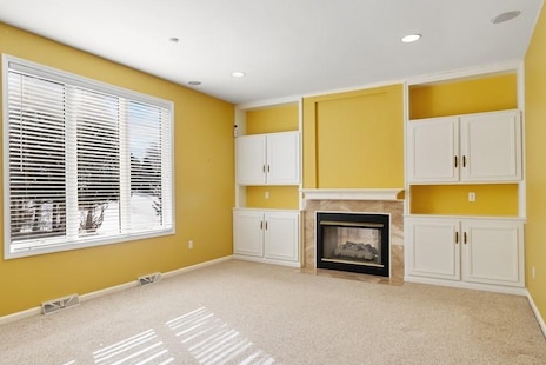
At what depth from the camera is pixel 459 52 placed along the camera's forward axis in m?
4.31

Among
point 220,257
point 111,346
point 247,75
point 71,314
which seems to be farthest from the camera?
point 220,257

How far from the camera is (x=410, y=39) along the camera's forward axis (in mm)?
3865

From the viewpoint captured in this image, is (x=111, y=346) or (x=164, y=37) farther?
(x=164, y=37)

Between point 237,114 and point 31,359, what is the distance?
16.1 ft

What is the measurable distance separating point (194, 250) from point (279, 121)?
8.67ft

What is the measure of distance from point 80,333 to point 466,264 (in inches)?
172

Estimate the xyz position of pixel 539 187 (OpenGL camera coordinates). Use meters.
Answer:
(2.37, -0.05, -3.55)

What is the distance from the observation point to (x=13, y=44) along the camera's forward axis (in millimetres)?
3165

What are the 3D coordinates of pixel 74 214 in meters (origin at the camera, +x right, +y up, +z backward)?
(-2.14, -0.35, -3.68)

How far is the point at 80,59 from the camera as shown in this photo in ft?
12.4

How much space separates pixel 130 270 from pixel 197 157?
2007 millimetres

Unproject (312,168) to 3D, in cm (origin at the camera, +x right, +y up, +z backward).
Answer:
(60, 21, -584)

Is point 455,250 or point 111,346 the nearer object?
point 111,346

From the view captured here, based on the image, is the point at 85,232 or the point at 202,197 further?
the point at 202,197

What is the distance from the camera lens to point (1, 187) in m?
3.03

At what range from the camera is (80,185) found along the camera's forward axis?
3.75 metres

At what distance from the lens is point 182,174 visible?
5230 mm

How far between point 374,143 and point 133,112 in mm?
3394

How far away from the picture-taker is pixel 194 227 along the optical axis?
5.43 m

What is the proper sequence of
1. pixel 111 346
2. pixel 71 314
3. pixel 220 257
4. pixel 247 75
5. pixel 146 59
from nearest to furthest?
pixel 111 346, pixel 71 314, pixel 146 59, pixel 247 75, pixel 220 257

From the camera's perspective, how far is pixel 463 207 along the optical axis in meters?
5.07

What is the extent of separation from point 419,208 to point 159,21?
412cm
